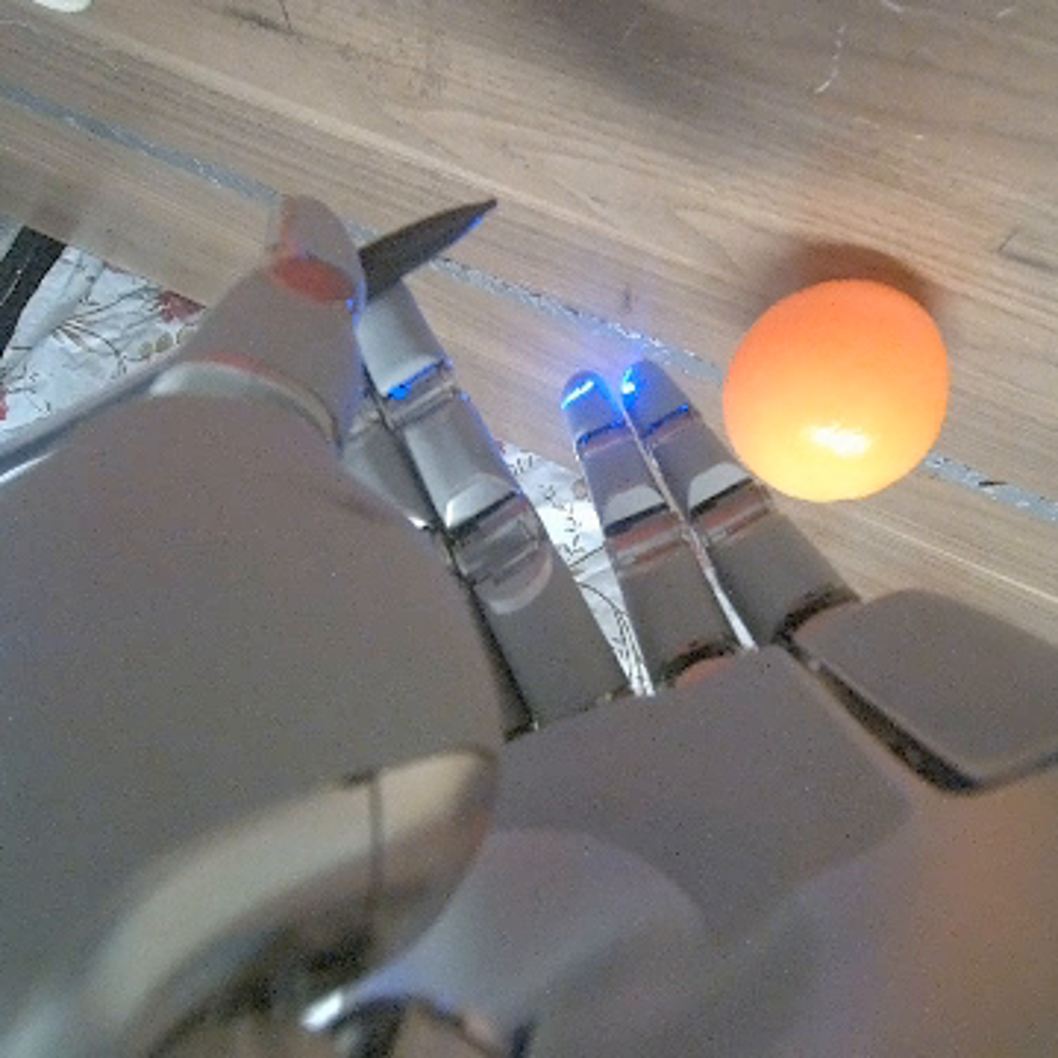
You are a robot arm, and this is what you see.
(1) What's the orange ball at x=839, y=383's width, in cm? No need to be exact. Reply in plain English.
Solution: The span of the orange ball at x=839, y=383 from edge to edge is 7 cm.
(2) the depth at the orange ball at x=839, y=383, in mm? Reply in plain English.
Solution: The distance between the lens and the orange ball at x=839, y=383 is 215 mm.
